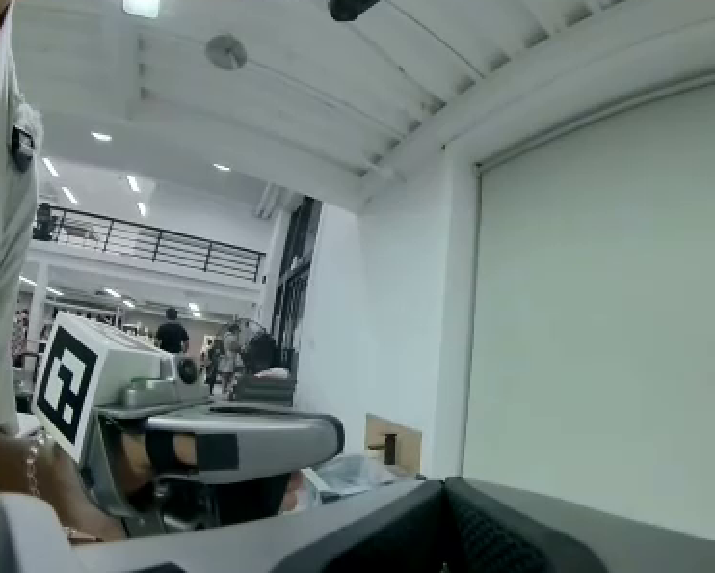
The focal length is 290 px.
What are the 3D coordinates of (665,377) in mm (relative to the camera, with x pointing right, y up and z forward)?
(986, -263, 575)

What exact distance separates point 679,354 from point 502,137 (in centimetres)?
134.5

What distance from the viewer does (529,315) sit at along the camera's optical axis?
1.136 meters

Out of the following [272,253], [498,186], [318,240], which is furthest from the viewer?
[272,253]

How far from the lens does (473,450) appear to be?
1.229 m

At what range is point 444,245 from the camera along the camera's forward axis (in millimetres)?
1481

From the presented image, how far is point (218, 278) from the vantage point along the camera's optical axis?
6.876m

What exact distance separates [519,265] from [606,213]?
18.13 inches

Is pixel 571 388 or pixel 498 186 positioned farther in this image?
pixel 498 186

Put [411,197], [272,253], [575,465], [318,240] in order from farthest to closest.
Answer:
[272,253] → [318,240] → [411,197] → [575,465]

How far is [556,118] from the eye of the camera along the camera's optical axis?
3.747 ft

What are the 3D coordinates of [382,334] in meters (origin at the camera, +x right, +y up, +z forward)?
(0.154, -0.305, 1.854)

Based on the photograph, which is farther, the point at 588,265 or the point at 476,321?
the point at 476,321

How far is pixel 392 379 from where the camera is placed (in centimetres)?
165.8

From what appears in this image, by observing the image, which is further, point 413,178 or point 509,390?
point 413,178

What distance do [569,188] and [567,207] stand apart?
0.323 feet

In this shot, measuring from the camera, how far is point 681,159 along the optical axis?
2.093 ft

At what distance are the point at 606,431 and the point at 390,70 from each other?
202.8 centimetres

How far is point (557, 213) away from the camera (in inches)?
43.61

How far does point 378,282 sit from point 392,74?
4.184ft

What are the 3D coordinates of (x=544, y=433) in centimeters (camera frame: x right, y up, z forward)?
(74.9, -59.7, 92.7)

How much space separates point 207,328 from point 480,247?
22.650 feet

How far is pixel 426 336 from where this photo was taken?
4.797 feet
